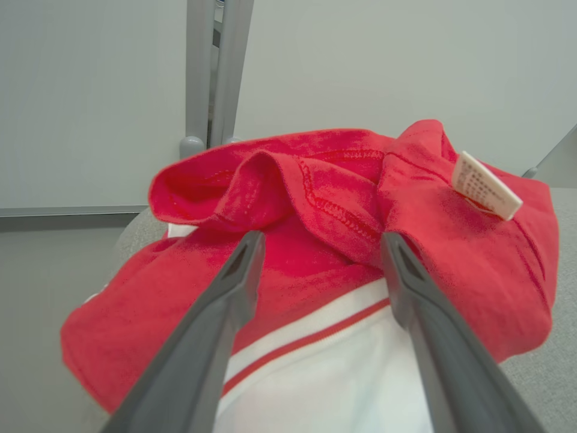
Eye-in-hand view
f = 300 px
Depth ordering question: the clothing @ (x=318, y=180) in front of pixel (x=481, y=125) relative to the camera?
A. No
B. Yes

B.

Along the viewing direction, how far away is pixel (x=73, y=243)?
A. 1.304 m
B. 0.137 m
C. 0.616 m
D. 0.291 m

C.

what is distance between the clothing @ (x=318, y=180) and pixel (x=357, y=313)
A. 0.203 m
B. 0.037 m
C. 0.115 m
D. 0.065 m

D.

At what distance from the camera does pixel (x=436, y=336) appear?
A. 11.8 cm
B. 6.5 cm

B.

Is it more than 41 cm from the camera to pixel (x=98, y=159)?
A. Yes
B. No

A.

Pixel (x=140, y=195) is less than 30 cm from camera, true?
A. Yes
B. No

B.

